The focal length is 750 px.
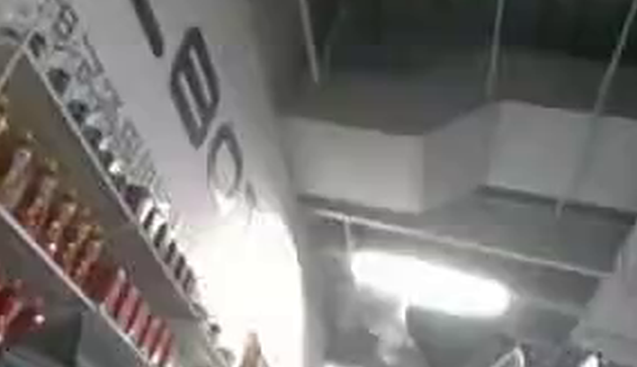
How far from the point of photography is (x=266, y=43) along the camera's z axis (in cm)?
444.7

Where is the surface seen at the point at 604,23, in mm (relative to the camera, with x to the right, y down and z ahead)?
(1673, -953, 4642)

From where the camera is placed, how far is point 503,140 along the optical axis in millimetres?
5176

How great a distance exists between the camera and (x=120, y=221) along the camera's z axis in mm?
2620

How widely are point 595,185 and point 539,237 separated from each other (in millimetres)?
638

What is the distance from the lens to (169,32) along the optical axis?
3.182 meters

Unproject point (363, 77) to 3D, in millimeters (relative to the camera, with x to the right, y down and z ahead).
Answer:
(280, -703, 5011)

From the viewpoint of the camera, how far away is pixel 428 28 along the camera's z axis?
5.226 m

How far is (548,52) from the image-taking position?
4977mm

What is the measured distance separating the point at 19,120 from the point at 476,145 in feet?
12.142

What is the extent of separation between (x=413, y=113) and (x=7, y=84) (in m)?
3.286

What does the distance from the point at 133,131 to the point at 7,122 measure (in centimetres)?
111.4

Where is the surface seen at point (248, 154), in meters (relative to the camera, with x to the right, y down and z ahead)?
(-0.435, -0.178, 4.504)

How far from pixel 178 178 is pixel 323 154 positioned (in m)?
1.700

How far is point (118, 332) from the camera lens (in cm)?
255.5

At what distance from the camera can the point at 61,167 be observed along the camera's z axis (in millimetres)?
2194

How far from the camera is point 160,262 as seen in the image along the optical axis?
2923mm
